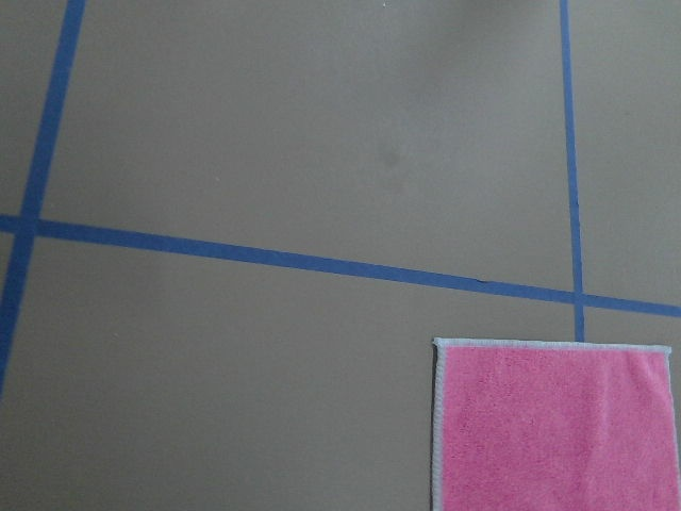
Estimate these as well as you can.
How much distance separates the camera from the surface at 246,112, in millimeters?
The camera is 343 mm from the surface at 246,112.
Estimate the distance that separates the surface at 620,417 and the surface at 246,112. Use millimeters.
Approximately 386 mm.
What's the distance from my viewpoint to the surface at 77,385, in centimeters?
The camera is 27.9 cm from the surface at 77,385.
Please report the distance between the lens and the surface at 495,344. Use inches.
Around 15.1 in.
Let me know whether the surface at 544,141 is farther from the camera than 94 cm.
no
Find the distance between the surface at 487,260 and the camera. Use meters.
Close to 0.395 m.
